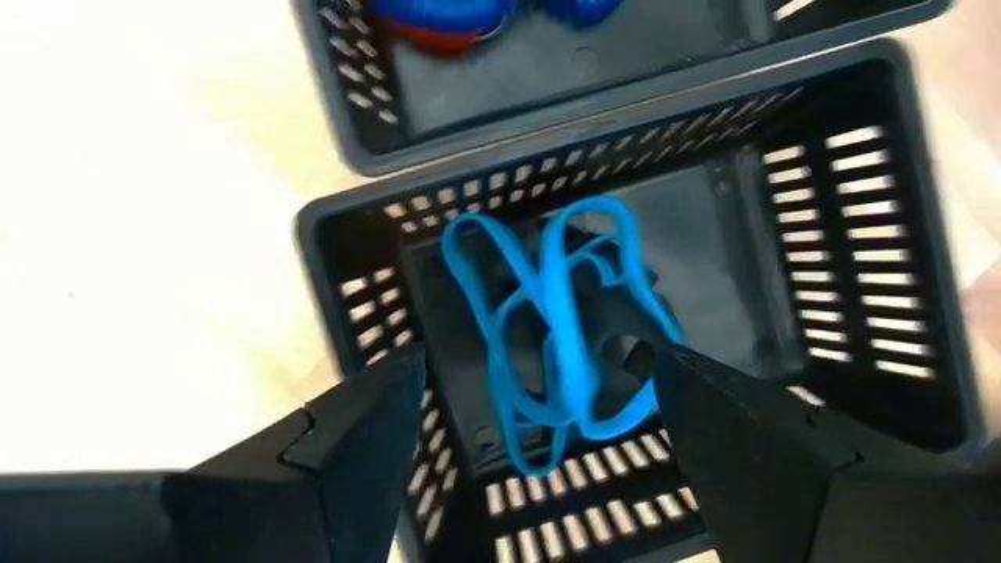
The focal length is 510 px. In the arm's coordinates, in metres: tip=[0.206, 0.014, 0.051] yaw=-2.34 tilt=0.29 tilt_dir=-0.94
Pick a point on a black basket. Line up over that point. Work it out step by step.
Black basket: at (770, 163)
Where the gripper would land: (520, 319)
Gap right in the picture ≈ 0.083 m
Gap up in the picture ≈ 0.052 m
Picture right, in the arm's axes = (cos(yaw), sin(yaw)) = (cos(-2.34), sin(-2.34)) = (-0.696, -0.718)
Picture up, in the arm's axes = (-sin(yaw), cos(yaw)) = (0.718, -0.696)
Move = gap right × picture right + gap up × picture up = 0.083 × (-0.696, -0.718) + 0.052 × (0.718, -0.696) = (-0.020, -0.096) m
Goal = tip + move = (0.206, 0.014) + (-0.020, -0.096) = (0.186, -0.082) m
Length of the move = √((-0.020)² + (-0.096)²) = 0.098 m
Lined up before the move (within 0.02 m)? 0.098 ≥ 0.02, so no
